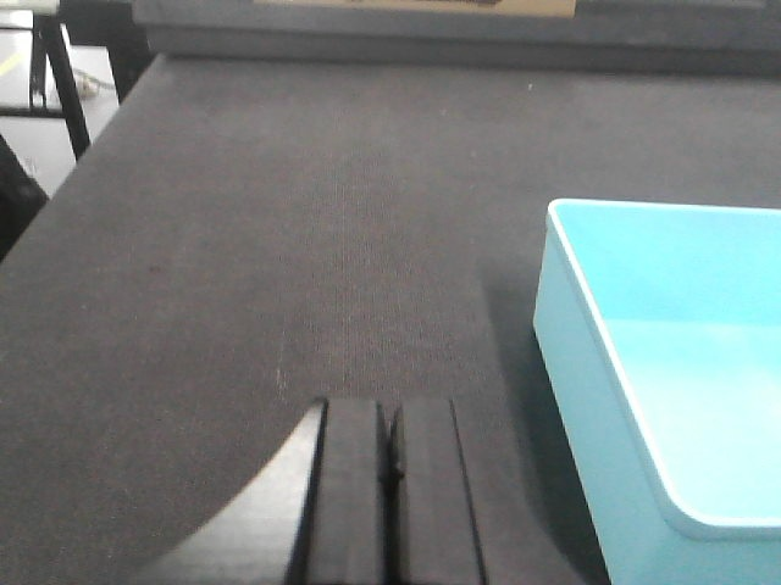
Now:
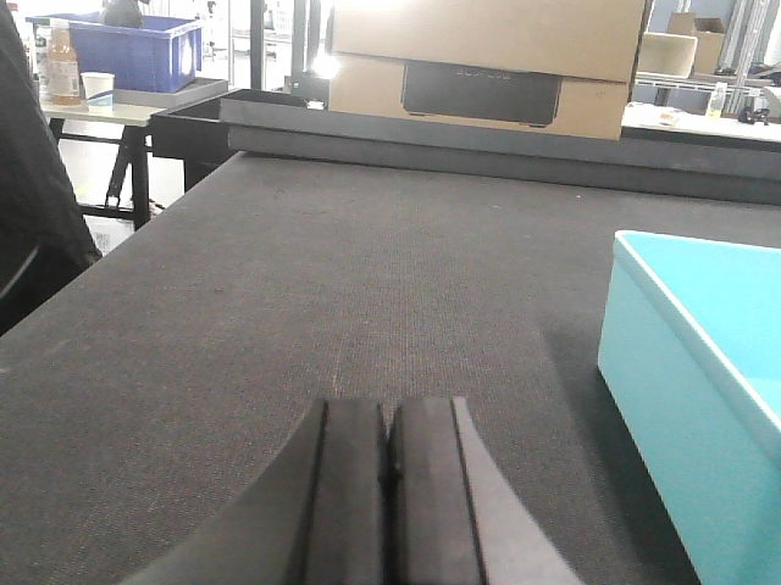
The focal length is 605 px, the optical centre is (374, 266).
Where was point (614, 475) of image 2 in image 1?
[540, 458]
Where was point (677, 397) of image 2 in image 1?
[595, 407]
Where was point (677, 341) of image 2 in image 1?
[597, 357]
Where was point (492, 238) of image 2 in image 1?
[438, 159]
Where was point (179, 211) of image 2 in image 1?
[103, 153]
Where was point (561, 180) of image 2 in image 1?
[513, 66]
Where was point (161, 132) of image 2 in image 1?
[75, 17]
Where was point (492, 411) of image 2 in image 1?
[431, 395]
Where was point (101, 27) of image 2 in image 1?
out of view
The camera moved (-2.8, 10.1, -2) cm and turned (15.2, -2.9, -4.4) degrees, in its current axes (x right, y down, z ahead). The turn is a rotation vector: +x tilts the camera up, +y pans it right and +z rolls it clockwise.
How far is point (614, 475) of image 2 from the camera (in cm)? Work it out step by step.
In image 1: (540, 458)
Lens distortion: small
Corrected for the turn = (540, 458) rotated by (-15.2, 2.9, 4.4) degrees = (575, 677)
Disparity in y = 677 - 475 = 202 px
Pixels from centre = 677 - 266 = 411 px
Depth = (focal length * move down - pixels from centre * move ahead) / disparity = (605 * 10.1 - 411 * (-2)) / 202 = (6110.5 - (-822)) / 202 = 6932.5 / 202 = 34.3 cm
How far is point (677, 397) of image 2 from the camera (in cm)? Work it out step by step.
In image 1: (595, 407)
Lens distortion: small
Corrected for the turn = (595, 407) rotated by (-15.2, 2.9, 4.4) degrees = (638, 618)
Disparity in y = 618 - 397 = 221 px
Pixels from centre = 618 - 266 = 352 px
Depth = (focal length * move down - pixels from centre * move ahead) / disparity = (605 * 10.1 - 352 * (-2)) / 221 = (6110.5 - (-704)) / 221 = 6814.5 / 221 = 30.8 cm
